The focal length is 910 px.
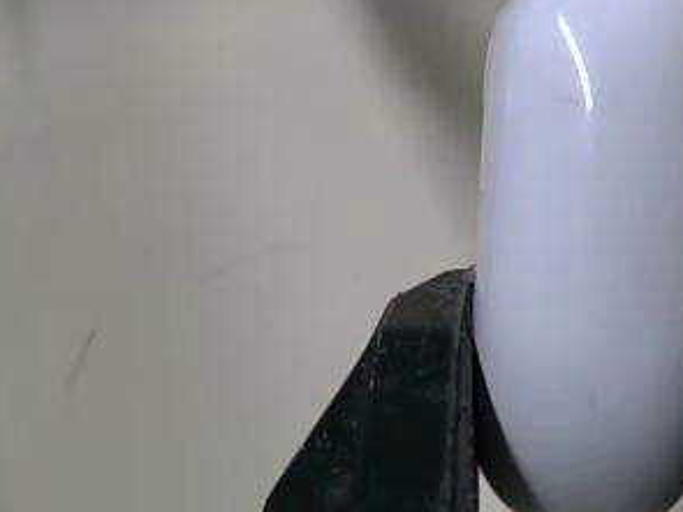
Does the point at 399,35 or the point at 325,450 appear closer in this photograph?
the point at 325,450

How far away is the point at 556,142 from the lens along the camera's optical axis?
7.1 cm

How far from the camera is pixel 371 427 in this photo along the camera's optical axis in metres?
0.07

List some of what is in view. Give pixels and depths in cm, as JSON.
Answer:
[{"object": "earbud case", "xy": [600, 225], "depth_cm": 6.9}]

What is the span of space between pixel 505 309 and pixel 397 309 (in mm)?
11

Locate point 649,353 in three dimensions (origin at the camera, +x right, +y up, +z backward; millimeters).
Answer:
(24, -8, -69)

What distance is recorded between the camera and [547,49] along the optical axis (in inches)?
2.87

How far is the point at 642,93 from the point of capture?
7.0 cm

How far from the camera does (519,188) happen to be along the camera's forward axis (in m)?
0.07

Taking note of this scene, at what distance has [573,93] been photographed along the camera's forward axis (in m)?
0.07

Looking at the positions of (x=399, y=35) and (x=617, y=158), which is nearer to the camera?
(x=617, y=158)

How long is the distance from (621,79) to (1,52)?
10.48 inches

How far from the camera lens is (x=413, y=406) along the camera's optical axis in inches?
2.75

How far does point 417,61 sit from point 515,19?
0.529 ft

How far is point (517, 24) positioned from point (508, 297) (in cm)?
2.4

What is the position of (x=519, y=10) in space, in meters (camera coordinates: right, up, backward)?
(0.015, 0.021, -0.077)

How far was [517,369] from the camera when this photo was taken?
0.07m
